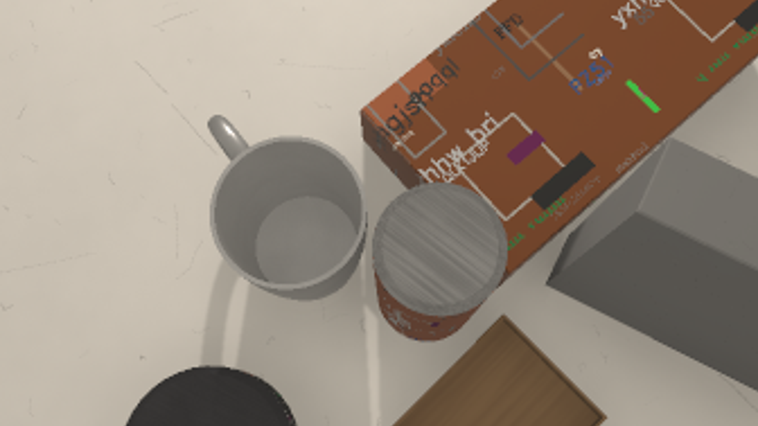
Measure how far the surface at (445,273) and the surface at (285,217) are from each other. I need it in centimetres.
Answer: 15.8 centimetres
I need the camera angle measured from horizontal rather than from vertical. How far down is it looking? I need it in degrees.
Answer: 77 deg
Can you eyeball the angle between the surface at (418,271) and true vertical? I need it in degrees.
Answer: 90 deg
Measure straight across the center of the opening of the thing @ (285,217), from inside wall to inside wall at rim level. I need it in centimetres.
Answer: 6.6 centimetres
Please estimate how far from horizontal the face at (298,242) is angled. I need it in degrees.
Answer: 0 deg
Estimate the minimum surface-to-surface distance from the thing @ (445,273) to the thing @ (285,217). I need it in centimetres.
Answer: 0.7 centimetres
